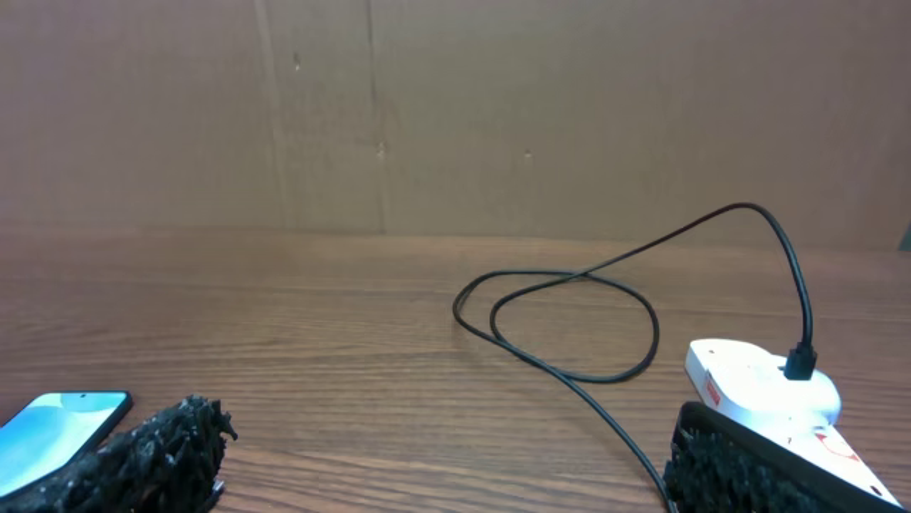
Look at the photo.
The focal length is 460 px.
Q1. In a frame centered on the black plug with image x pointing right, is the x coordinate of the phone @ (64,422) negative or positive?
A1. Negative.

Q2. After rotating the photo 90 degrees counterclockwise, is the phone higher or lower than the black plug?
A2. Lower.

